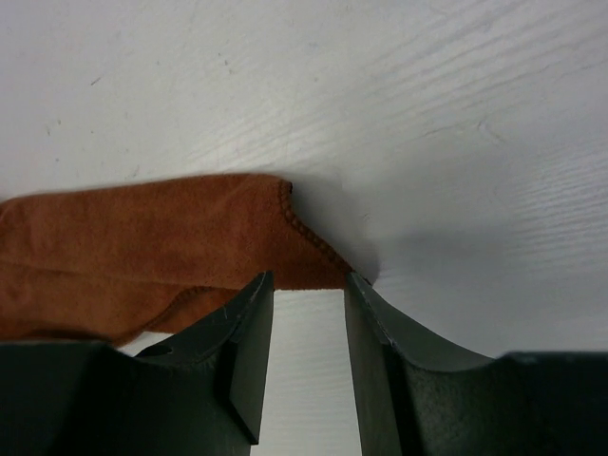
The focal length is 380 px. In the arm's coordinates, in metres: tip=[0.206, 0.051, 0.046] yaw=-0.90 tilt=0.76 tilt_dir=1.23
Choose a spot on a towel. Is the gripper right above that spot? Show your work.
Towel: pixel (115, 263)
Going straight down, the gripper lands at: (333, 260)
Offset right in the image ≈ -0.143 m
Offset up in the image ≈ -0.021 m
Image right, in the arm's axes = (cos(yaw), sin(yaw)) = (cos(-0.90), sin(-0.90)) = (0.622, -0.783)
Image up, in the arm's axes = (-sin(yaw), cos(yaw)) = (0.783, 0.622)
Move = offset right × image right + offset up × image up = -0.143 × (0.622, -0.783) + (-0.021) × (0.783, 0.622) = (-0.105, 0.099) m
Target = tip + move = (0.206, 0.051) + (-0.105, 0.099) = (0.101, 0.150) m
Distance to move = √((-0.105)² + 0.099²) = 0.144 m
Lined up (within 0.02 m)? 0.144 ≥ 0.02, so no
